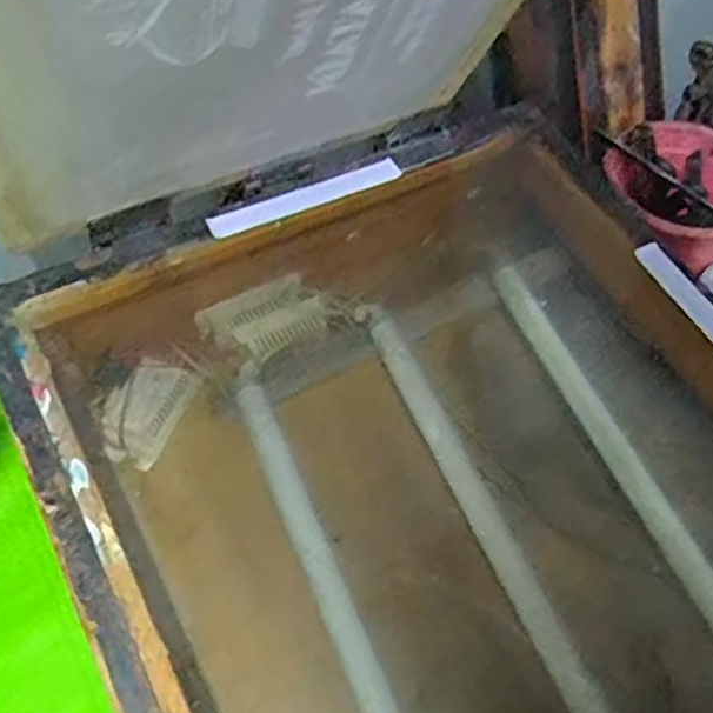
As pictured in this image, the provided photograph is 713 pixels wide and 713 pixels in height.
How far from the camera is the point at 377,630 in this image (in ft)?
1.944

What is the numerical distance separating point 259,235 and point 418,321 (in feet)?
0.661

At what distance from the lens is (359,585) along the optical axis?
1.970 feet

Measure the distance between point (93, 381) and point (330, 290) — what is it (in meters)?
0.217

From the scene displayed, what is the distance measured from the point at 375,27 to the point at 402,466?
35.3 cm

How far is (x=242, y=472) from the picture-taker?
667 millimetres

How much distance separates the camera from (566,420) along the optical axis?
0.660 meters

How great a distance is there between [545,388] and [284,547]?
0.267 metres

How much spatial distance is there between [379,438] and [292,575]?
0.139 metres

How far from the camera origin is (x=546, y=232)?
756mm

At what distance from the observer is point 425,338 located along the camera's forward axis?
0.773 meters

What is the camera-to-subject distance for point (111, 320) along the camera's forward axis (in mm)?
660

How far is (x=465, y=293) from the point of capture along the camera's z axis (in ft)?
2.594

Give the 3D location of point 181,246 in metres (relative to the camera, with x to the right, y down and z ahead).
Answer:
(-0.132, -0.083, 0.618)

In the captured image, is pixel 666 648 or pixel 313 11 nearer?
pixel 313 11

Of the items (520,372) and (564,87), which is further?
(564,87)

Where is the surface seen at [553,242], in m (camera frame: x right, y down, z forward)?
(0.194, -0.111, 0.758)

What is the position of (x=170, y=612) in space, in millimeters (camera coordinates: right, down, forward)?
(-137, 190, 583)

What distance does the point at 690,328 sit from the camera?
1.925 feet

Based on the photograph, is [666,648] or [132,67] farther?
[666,648]

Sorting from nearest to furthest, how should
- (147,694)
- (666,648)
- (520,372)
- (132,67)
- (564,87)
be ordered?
1. (132,67)
2. (147,694)
3. (666,648)
4. (520,372)
5. (564,87)

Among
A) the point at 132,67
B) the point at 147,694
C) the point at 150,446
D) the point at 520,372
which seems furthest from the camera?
the point at 520,372

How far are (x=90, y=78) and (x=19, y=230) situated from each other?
18.0 cm
